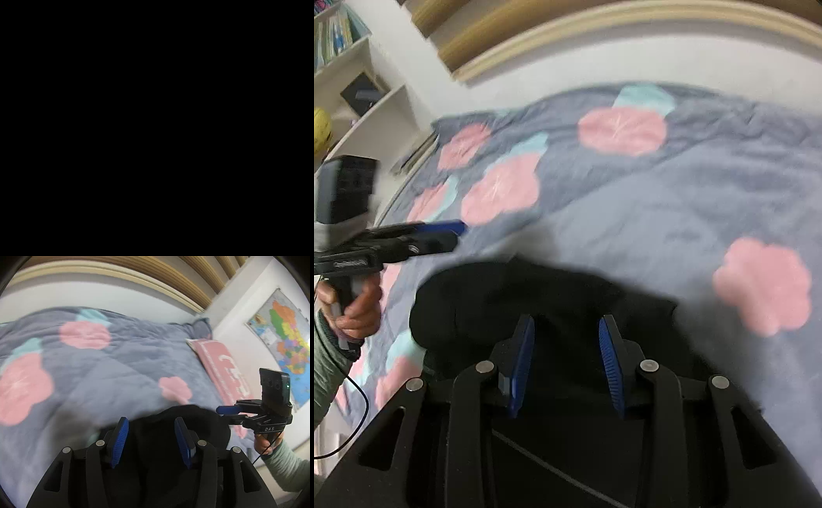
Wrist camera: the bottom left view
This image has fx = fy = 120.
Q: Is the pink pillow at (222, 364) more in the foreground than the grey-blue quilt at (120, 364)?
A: No
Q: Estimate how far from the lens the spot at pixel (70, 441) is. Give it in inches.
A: 7.9 inches
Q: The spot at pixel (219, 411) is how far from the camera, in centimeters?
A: 20.9 centimeters
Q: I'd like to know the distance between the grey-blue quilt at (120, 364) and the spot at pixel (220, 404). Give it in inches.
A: 22.4 inches
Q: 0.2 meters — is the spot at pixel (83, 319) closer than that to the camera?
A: No
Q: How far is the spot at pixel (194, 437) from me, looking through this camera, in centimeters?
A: 8.4 centimeters
